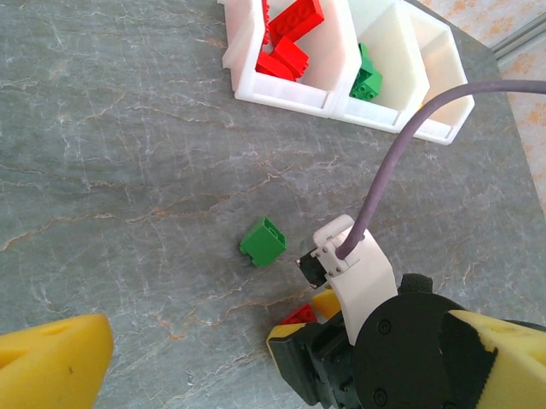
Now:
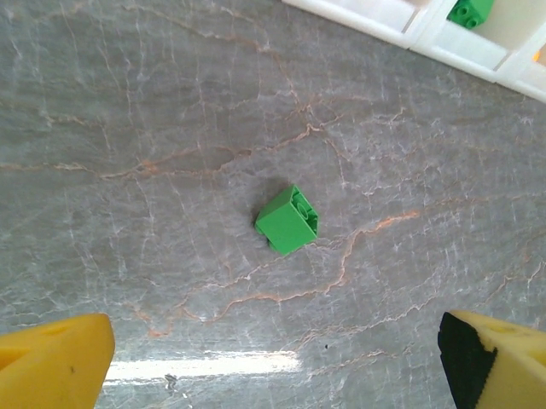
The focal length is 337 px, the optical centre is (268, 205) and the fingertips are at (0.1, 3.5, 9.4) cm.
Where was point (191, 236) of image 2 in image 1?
[194, 260]
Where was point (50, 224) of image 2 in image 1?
[93, 257]
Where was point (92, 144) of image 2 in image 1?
[118, 199]
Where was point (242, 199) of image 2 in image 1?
[228, 230]
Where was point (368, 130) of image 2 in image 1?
[313, 174]
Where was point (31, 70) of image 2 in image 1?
[75, 153]
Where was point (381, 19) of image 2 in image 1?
[305, 101]
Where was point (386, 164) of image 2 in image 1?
[331, 197]
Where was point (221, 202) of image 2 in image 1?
[212, 233]
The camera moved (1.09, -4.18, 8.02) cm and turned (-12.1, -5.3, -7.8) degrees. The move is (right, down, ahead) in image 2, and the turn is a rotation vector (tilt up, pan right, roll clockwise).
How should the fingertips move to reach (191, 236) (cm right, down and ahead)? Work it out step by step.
Same point in image 1: (194, 260)
Lens distortion: small
Corrected for the turn = (194, 260) rotated by (12.1, 5.3, 7.8) degrees = (225, 180)
Shift in y = 180 − 236 = -56 px
Pixels from centre = 180 − 205 = -25 px
Depth = (focal length × move down − pixels from centre × move ahead) / shift = (337 × (-4.18) − (-25) × 8.02) / (-56) = (-1408.66 − (-200.5)) / (-56) = -1208.16 / (-56) = 21.6 cm
Right of the camera = (x − centre x) × depth / focal length = (191 − 268) × 21.6 / 337 = -4.9 cm
Down from the camera = (y − centre y) × depth / focal length = (236 − 205) × 21.6 / 337 = 2.0 cm
From the fingertips = (right, down, depth) − fingertips = (-4.9, 2.0, 21.6) − (0.1, 3.5, 9.4) = (-5.0, -1.5, 12.2) cm
Would the fingertips close on that exact spot? no
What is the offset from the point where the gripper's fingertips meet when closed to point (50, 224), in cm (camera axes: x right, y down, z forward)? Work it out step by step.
Same point in image 1: (93, 257)
Lens distortion: small
Corrected for the turn = (93, 257) rotated by (12.1, 5.3, 7.8) degrees = (131, 164)
Shift in x = 131 − 50 = 81 px
Pixels from centre = 131 − 268 = -137 px
Depth = (focal length × move right − pixels from centre × move ahead) / shift = (337 × 1.09 − (-137) × 8.02) / 81 = (367.33 − (-1098.74)) / 81 = 1466.07 / 81 = 18.1 cm
Right of the camera ≈ -11.9 cm
Down from the camera ≈ 1.0 cm
From the fingertips = (right, down, depth) − fingertips = (-11.9, 1.0, 18.1) − (0.1, 3.5, 9.4) = (-12.0, -2.5, 8.7) cm
Would the fingertips close on that exact spot? no
